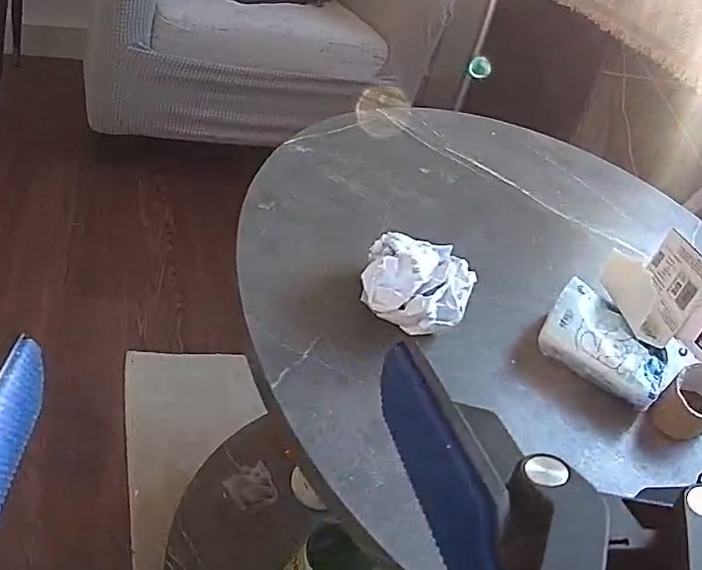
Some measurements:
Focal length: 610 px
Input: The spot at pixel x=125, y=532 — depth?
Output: approx. 66.2 centimeters
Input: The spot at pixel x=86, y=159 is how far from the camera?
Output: approx. 118.8 centimeters
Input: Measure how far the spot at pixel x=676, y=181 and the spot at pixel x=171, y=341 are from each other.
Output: approx. 140.4 centimeters
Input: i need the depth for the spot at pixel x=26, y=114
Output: approx. 124.6 centimeters
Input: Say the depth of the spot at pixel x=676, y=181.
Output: approx. 153.5 centimeters
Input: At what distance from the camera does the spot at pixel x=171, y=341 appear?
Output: approx. 90.9 centimeters
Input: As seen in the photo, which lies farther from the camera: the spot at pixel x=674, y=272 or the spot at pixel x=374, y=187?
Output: the spot at pixel x=374, y=187
